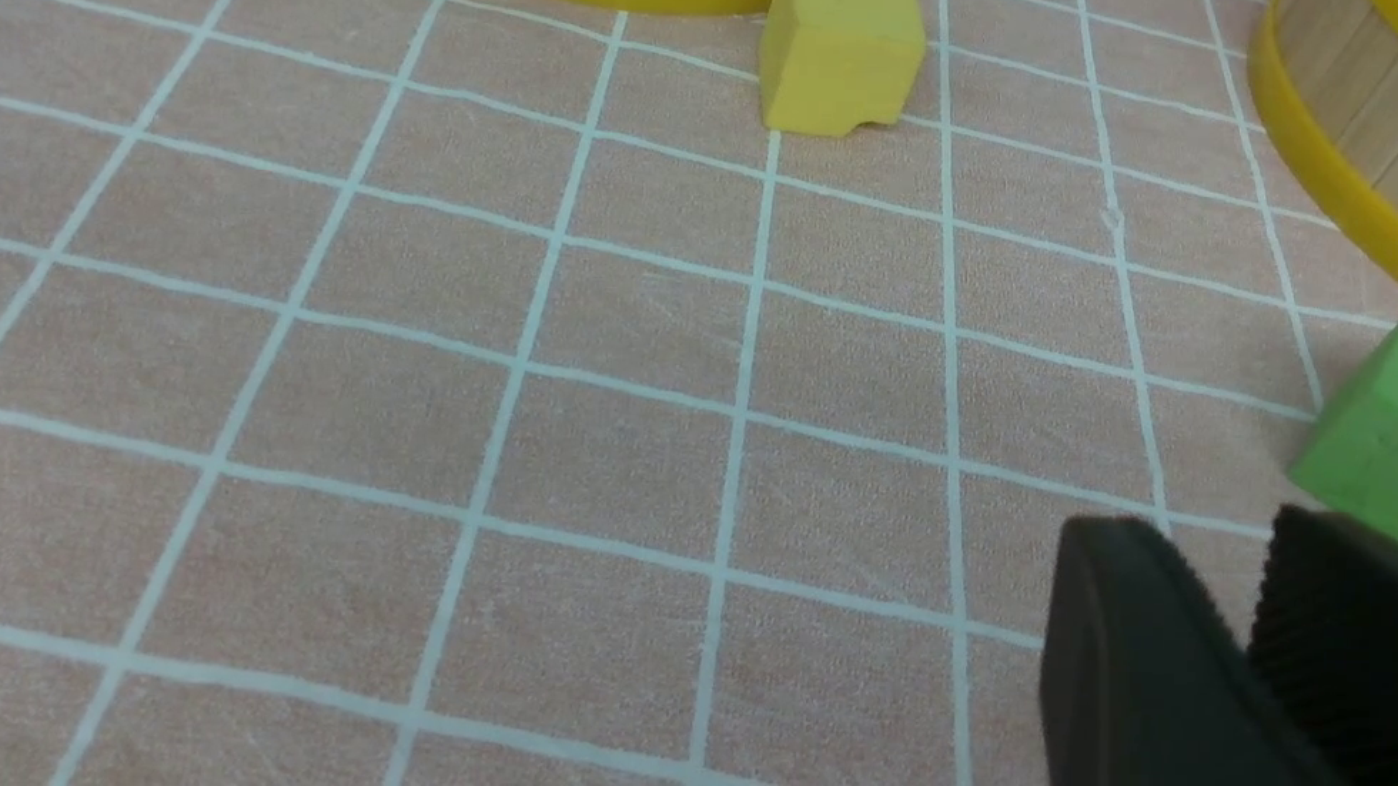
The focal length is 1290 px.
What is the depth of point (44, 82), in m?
0.289
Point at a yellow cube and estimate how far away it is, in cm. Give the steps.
Pixel: (843, 46)
Opposite edges: (763, 36), (921, 64)
Span in pixels = √((921 - 763)² + (64 - 36)²) = 160 px
Actual span ≈ 4.2 cm
Depth = focal length · actual span / span in pixels = 1290 · 4.2 / 160 = 33.9 cm
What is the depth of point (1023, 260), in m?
0.332
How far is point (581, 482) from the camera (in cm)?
25.2
